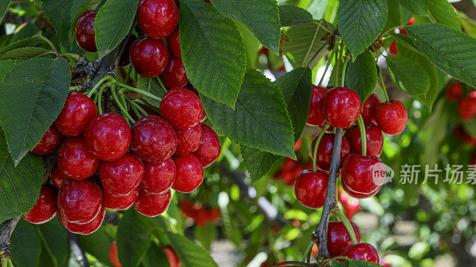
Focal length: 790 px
So how far away from us is the dark red cherry at (153, 139) in this picture? [centimetres] Format: JSON
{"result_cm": 40.8}
What does the dark red cherry at (153, 139) measure across? [centimetres] Format: JSON
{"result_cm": 2.4}
